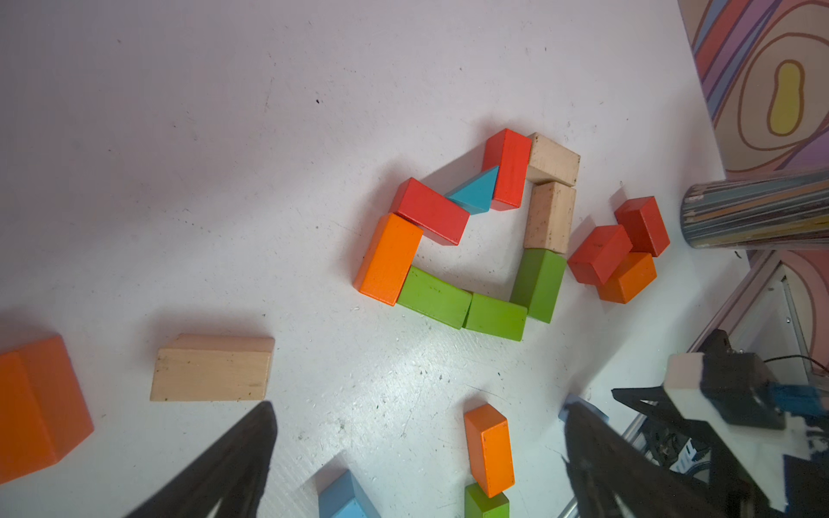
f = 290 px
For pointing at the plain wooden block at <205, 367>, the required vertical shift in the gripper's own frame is down.
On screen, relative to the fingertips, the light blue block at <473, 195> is higher.
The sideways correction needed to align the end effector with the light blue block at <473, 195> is 0.047 metres to the right.
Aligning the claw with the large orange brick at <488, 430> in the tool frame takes 0.062 metres to the right and 0.150 metres down.
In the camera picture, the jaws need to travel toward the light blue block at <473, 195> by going up.
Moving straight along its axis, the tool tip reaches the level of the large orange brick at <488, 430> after 0.095 metres.
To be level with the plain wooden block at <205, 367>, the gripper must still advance 0.064 metres.
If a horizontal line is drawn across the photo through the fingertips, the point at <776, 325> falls above it.
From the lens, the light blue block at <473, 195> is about 0.236 metres away.
